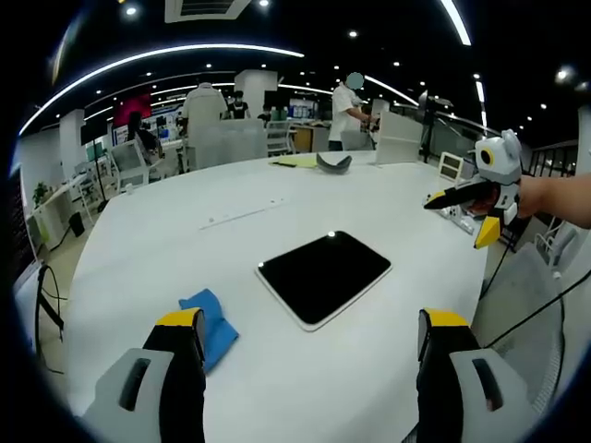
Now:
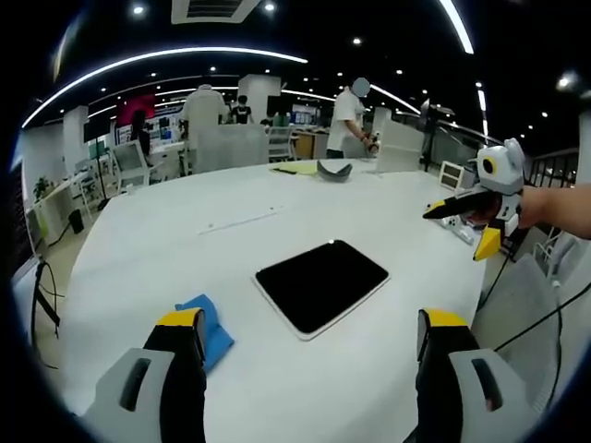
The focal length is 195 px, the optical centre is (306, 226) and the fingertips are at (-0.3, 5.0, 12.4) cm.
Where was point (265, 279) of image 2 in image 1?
[268, 271]
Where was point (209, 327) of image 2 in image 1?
[213, 321]
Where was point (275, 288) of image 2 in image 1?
[279, 280]
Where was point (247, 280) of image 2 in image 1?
[250, 273]
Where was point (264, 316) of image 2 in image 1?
[268, 308]
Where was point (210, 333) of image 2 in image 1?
[213, 327]
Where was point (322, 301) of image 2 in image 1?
[326, 292]
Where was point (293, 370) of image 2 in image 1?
[298, 363]
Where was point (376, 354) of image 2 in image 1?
[380, 345]
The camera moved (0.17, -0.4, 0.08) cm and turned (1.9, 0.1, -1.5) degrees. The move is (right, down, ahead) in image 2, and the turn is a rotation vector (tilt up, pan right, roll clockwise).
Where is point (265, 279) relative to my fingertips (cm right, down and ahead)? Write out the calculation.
Same point in image 1: (268, 271)
Lens distortion: small
Corrected for the turn = (268, 271) rotated by (-1.9, -0.1, 1.5) degrees = (266, 277)
Disparity in y = 277 - 279 = -2 px, too small to triangulate
Depth ≈ 34.0 cm
Right of the camera ≈ -7.5 cm
Down from the camera ≈ 9.6 cm
Offset = (right, down, depth) - fingertips = (-7.5, 9.6, 34.0) - (-0.3, 5.0, 12.4) = (-7.2, 4.6, 21.6) cm
Is that point where the fingertips would close? no
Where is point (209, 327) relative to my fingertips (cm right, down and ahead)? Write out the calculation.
Same point in image 1: (213, 321)
Lens distortion: too large to triangulate
Depth ≈ 22.8 cm
Right of the camera ≈ -13.9 cm
Down from the camera ≈ 14.5 cm
Offset = (right, down, depth) - fingertips = (-13.9, 14.5, 22.8) - (-0.3, 5.0, 12.4) = (-13.6, 9.5, 10.4) cm
Is that point where the fingertips would close? no
